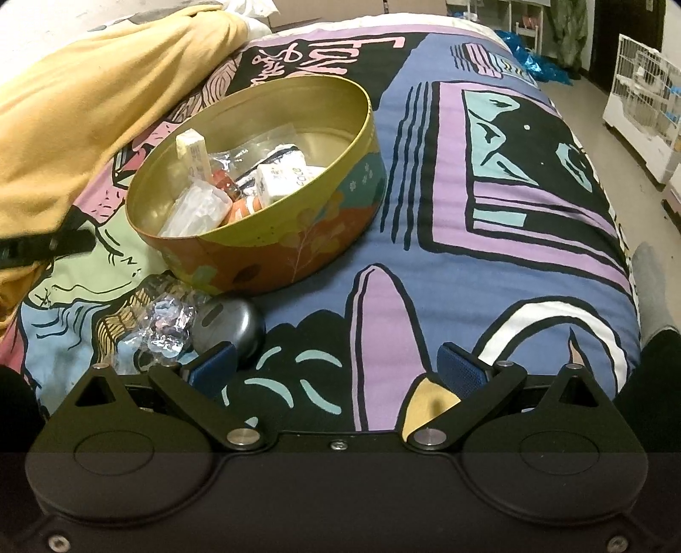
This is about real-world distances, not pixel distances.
The spot at (410, 336) and the spot at (104, 357) are 31 cm apart.
Of the spot at (281, 523) and the spot at (574, 139), the one in front from the camera's view is the spot at (281, 523).
Of the spot at (576, 149) and the spot at (349, 70), the one in front from the camera's view is the spot at (576, 149).
Checking the spot at (88, 175) against the spot at (104, 357), the farther from the camera turns out to be the spot at (88, 175).
Looking through the camera, the spot at (410, 336) is about 22 cm away.
